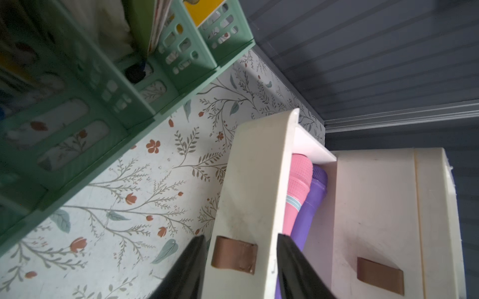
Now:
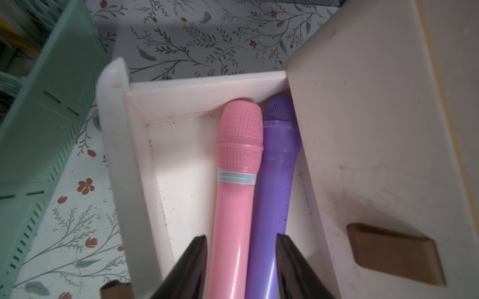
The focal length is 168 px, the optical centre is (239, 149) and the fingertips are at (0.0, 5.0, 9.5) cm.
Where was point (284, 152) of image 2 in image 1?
[314, 201]
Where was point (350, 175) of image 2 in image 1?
[364, 229]
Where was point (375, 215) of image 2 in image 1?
[374, 255]
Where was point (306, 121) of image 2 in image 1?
[343, 191]
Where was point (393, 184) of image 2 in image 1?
[389, 240]
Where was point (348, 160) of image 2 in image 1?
[366, 221]
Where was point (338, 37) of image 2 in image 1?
[377, 162]
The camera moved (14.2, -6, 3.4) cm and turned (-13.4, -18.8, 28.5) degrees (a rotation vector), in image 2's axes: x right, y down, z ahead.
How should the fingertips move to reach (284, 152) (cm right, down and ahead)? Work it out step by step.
Match in image 1: (314, 201)
Lens distortion: small
Corrected for the turn = (314, 201) rotated by (13.4, 18.8, -28.5) degrees = (401, 102)
Disparity in x = 401 - 284 = 117 px
Pixels from centre = 401 - 239 = 162 px
Depth = (focal length × move right - pixels from centre × move ahead) / disparity = (168 × 14.2 - 162 × 3.4) / 117 = (2385.6 - 550.8) / 117 = 1834.8 / 117 = 15.7 cm
Right of the camera = (x - centre x) × depth / focal length = (284 - 239) × 15.7 / 168 = 4.2 cm
Down from the camera = (y - centre y) × depth / focal length = (152 - 149) × 15.7 / 168 = 0.3 cm
Offset = (right, down, depth) - fingertips = (4.2, 0.3, 15.7) - (0.0, 5.0, 9.5) = (4.2, -4.7, 6.2) cm
Is that point where the fingertips would close? no
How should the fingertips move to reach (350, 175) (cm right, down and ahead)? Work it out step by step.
Match in image 1: (364, 229)
Lens distortion: small
Corrected for the turn = (364, 229) rotated by (13.4, 18.8, -28.5) degrees = (497, 100)
Disparity in x = 497 - 350 = 147 px
Pixels from centre = 497 - 239 = 258 px
Depth = (focal length × move right - pixels from centre × move ahead) / disparity = (168 × 14.2 - 258 × 3.4) / 147 = (2385.6 - 877.2) / 147 = 1508.4 / 147 = 10.3 cm
Right of the camera = (x - centre x) × depth / focal length = (350 - 239) × 10.3 / 168 = 6.8 cm
Down from the camera = (y - centre y) × depth / focal length = (175 - 149) × 10.3 / 168 = 1.6 cm
Offset = (right, down, depth) - fingertips = (6.8, 1.6, 10.3) - (0.0, 5.0, 9.5) = (6.8, -3.4, 0.8) cm
Is that point where the fingertips would close? no
